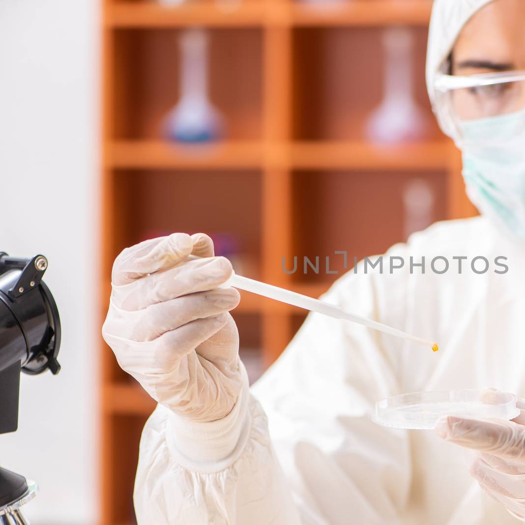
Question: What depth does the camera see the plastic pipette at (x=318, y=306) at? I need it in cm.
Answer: 64.4 cm.

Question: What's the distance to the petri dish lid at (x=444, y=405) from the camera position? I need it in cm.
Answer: 69.4 cm.

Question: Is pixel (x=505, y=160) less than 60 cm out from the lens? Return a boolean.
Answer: False

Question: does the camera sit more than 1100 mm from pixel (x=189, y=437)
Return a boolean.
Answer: False

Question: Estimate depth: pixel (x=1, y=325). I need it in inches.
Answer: 22.0 in.

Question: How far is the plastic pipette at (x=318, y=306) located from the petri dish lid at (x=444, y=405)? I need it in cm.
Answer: 11.0 cm.

